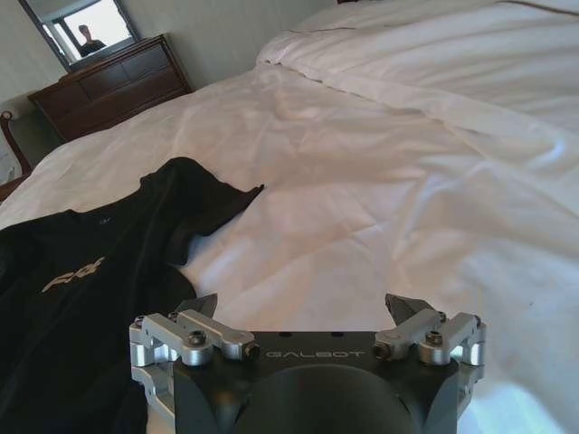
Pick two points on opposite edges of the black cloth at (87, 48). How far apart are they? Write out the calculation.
Physical span ≈ 20.4 cm
Opposite edges: (80, 52), (101, 41)
Span in pixels = √((101 − 80)² + (52 − 41)²) = 24 px
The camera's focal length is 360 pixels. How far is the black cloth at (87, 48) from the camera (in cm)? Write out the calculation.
Distance = focal length × physical span ÷ span in pixels = 360 × 20.4 ÷ 24 = 306.0 cm
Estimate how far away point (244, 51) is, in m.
3.35
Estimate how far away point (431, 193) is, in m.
0.36
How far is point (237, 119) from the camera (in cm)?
86.4
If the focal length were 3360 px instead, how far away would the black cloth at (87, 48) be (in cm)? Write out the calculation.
Distance = focal length × physical span ÷ span in pixels = 3360 × 20.4 ÷ 24 = 2856.0 cm
